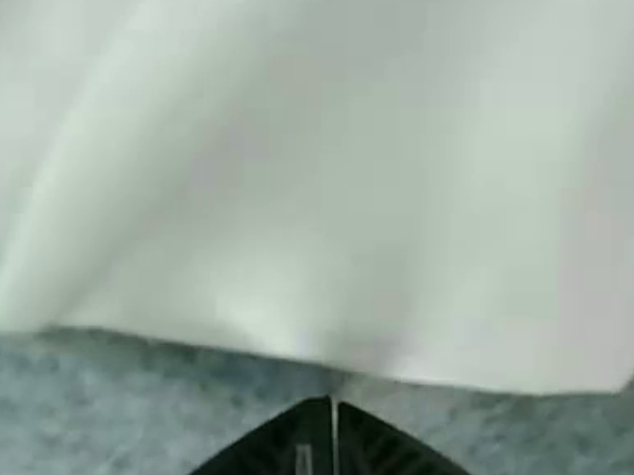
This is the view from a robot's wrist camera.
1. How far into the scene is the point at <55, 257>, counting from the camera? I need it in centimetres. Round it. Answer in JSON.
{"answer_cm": 10}
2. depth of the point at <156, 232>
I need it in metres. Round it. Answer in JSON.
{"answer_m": 0.10}
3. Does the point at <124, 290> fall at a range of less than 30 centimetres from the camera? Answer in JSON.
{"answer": true}
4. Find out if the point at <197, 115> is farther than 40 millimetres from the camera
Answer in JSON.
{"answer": true}
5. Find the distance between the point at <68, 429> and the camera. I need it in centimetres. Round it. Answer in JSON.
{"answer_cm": 12}
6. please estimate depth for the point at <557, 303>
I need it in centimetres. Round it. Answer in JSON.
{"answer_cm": 12}
